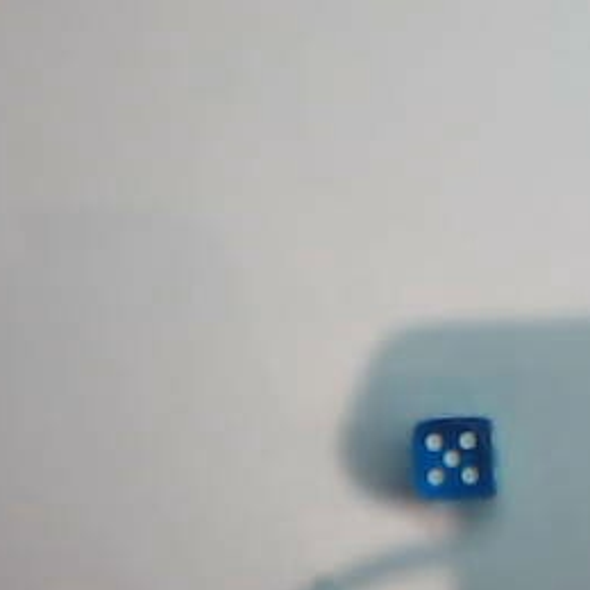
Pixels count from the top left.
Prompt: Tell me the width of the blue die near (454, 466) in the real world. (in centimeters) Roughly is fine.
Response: 1 centimeter

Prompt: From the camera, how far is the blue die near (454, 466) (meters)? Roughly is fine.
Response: 0.15 meters

